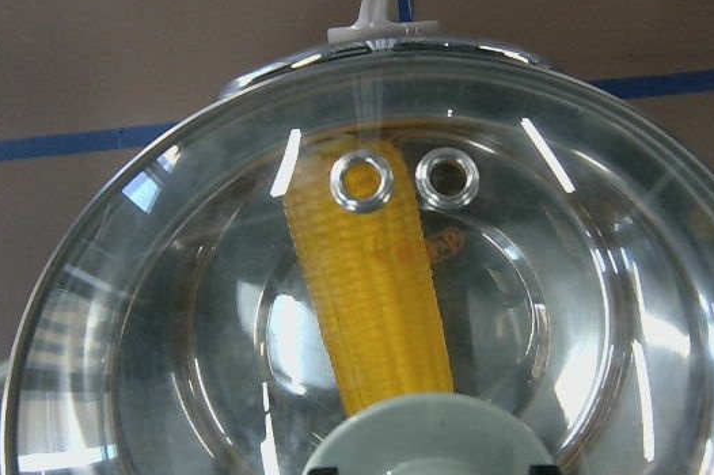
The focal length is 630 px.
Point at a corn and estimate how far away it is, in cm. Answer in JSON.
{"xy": [376, 311], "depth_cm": 22.8}
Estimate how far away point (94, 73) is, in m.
0.298
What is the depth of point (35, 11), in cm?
29.0
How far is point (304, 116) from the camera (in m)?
0.189
